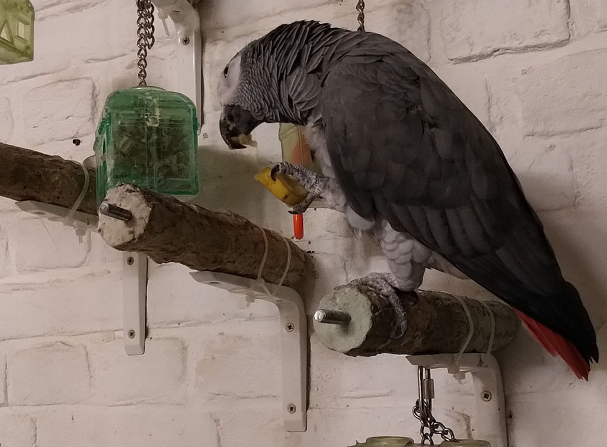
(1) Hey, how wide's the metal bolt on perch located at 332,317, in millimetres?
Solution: 8 mm.
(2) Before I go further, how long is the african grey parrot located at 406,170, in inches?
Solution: 12.1 in.
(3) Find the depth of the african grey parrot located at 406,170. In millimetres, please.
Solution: 684 mm.
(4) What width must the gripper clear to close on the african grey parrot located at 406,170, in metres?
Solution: 0.109 m.
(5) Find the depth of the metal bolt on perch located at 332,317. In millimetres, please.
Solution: 634 mm.
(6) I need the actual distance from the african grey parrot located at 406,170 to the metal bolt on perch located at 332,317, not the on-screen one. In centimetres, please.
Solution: 11.6 cm.
